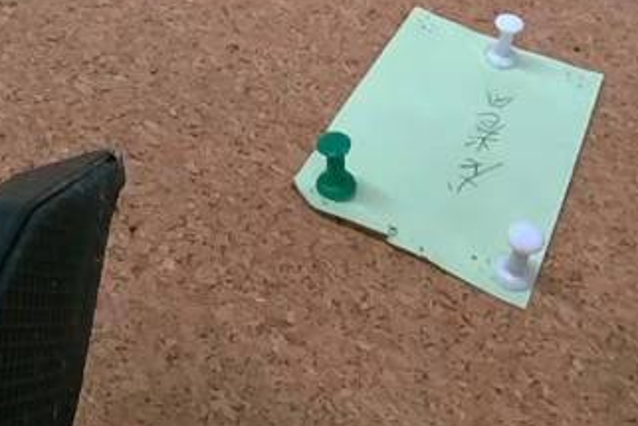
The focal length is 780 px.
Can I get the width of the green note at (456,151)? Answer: The width across the green note at (456,151) works out to 2.0 inches.
